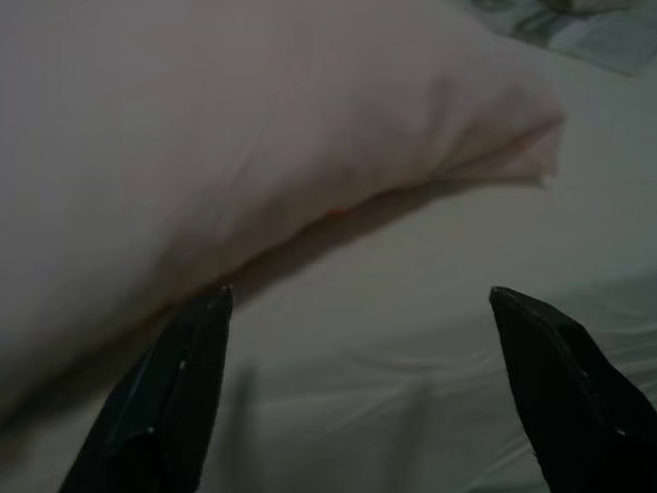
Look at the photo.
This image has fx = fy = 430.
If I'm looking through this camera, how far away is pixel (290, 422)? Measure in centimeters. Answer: Roughly 21.2 centimeters
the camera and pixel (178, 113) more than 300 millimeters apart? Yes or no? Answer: No
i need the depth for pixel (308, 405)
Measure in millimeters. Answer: Roughly 215 millimeters
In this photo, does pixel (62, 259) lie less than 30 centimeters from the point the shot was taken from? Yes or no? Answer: Yes
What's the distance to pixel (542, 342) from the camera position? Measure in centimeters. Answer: Roughly 8.6 centimeters
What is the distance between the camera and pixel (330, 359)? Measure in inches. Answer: Roughly 8.6 inches
